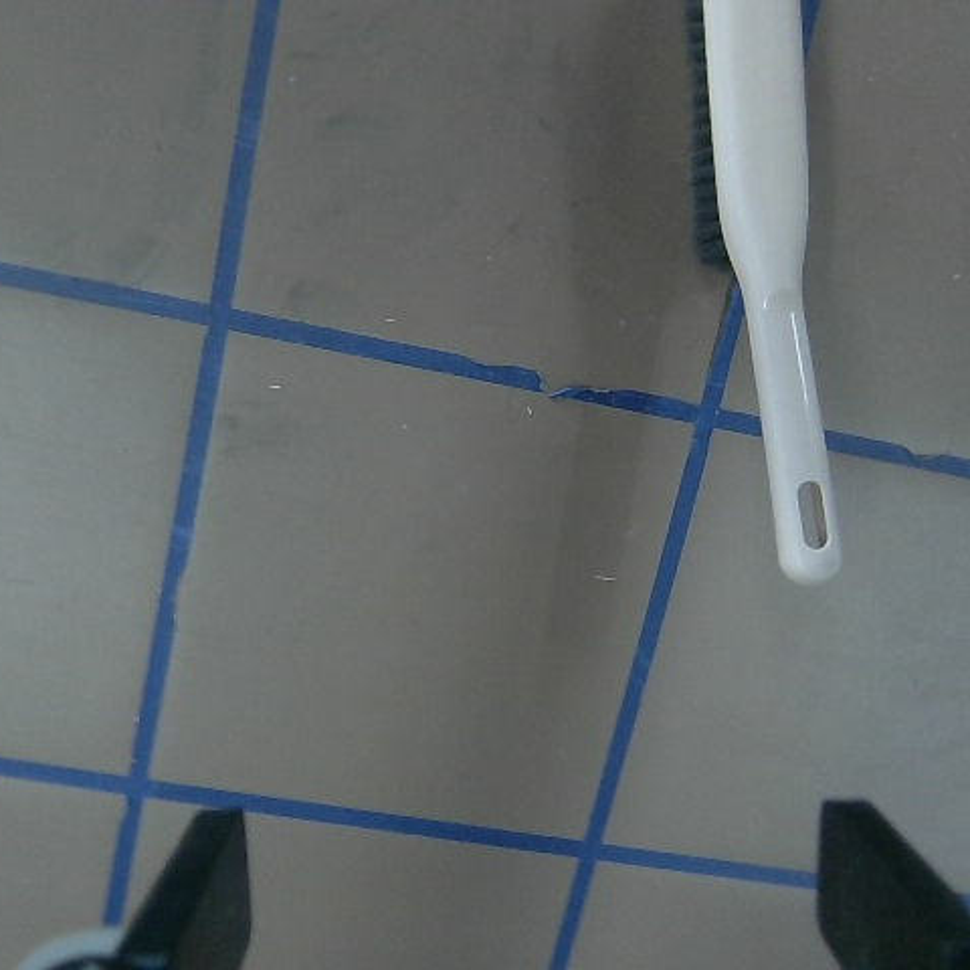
What gripper opening do I need for the handle located at (807, 534)? Use a full sentence.

The physical width of the handle located at (807, 534) comes out to 0.9 inches.

Along whichever side is longest, how long is the handle located at (807, 534)? Use a full sentence.

The estimate for the length of the handle located at (807, 534) is 4.9 inches.

